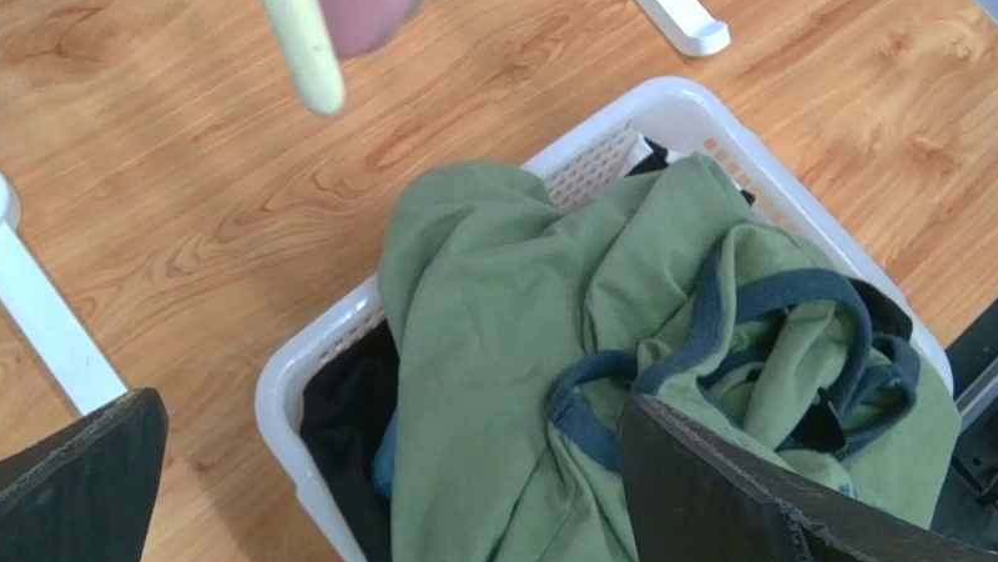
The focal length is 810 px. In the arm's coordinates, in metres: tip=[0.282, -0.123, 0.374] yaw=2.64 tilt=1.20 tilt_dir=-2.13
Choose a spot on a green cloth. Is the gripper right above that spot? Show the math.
Green cloth: at (525, 285)
Spot straight below the gripper: (320, 520)
Gap right in the image: about 0.097 m
Gap up in the image: about 0.115 m
Image right, in the arm's axes = (cos(yaw), sin(yaw)) = (cos(2.64), sin(2.64)) = (-0.877, 0.481)
Image up, in the arm's axes = (-sin(yaw), cos(yaw)) = (-0.481, -0.877)
Move = gap right * image right + gap up * image up = 0.097 * (-0.877, 0.481) + 0.115 * (-0.481, -0.877) = (-0.140, -0.054) m
Target = tip + move = (0.282, -0.123) + (-0.140, -0.054) = (0.142, -0.177) m
Distance to move = sqrt((-0.140)^2 + (-0.054)^2) = 0.150 m
Lined up (within 0.02 m)? 0.150 >= 0.02, so no
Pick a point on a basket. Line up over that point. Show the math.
Basket: at (669, 110)
Spot straight below the gripper: (320, 520)
Gap right in the image: about 0.210 m
Gap up in the image: about 0.257 m
Image right, in the arm's axes = (cos(yaw), sin(yaw)) = (cos(2.64), sin(2.64)) = (-0.877, 0.481)
Image up, in the arm's axes = (-sin(yaw), cos(yaw)) = (-0.481, -0.877)
Move = gap right * image right + gap up * image up = 0.210 * (-0.877, 0.481) + 0.257 * (-0.481, -0.877) = (-0.308, -0.124) m
Target = tip + move = (0.282, -0.123) + (-0.308, -0.124) = (-0.026, -0.247) m
Distance to move = sqrt((-0.308)^2 + (-0.124)^2) = 0.332 m
Lined up before the move (within 0.02 m)? 0.332 >= 0.02, so no
